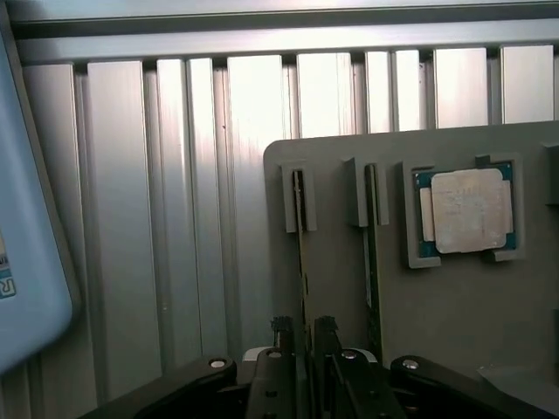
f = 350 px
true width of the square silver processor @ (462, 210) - 4.5 cm.
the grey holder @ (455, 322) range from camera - 19.8 cm.
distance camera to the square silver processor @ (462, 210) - 18.1 cm.
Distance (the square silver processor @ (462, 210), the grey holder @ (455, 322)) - 6.7 cm.
